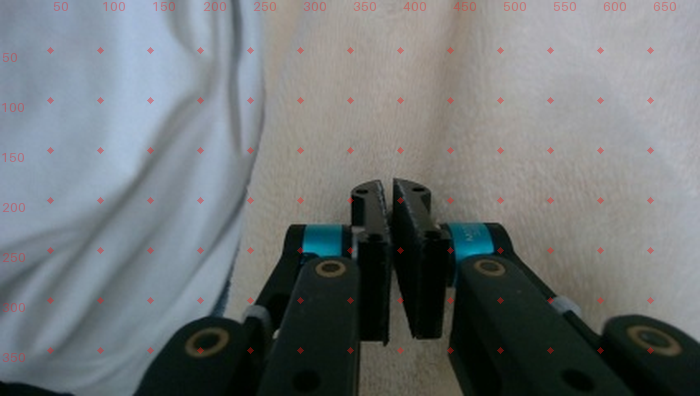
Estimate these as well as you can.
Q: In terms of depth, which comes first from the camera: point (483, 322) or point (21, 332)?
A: Point (483, 322)
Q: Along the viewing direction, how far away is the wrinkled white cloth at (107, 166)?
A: Approx. 0.163 metres
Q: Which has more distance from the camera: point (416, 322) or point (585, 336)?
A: Point (416, 322)
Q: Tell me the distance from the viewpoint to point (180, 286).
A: Approx. 0.190 metres
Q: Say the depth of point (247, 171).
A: Approx. 0.190 metres
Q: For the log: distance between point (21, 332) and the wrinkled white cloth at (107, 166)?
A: Approx. 0.095 metres
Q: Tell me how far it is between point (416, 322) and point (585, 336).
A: Approx. 0.035 metres
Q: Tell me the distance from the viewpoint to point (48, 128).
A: Approx. 0.162 metres
